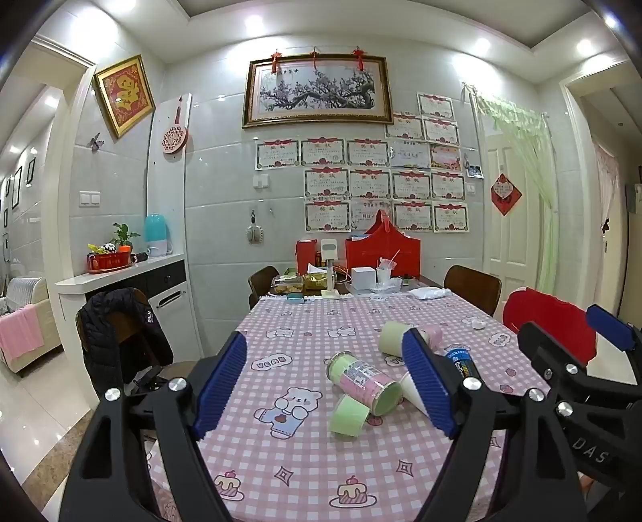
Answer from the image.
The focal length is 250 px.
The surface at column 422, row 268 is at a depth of 151 centimetres.
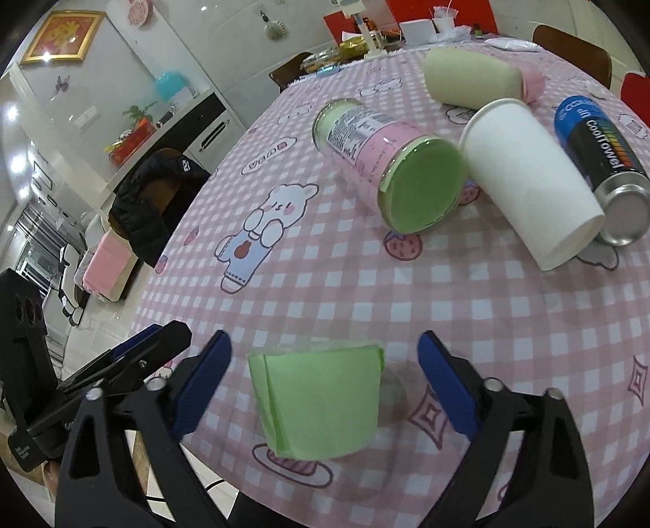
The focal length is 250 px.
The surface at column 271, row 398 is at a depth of 8 centimetres.
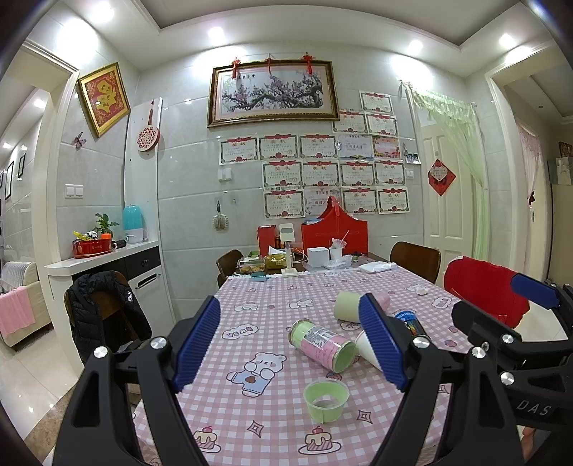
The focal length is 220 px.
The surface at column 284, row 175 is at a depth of 147 centimetres.
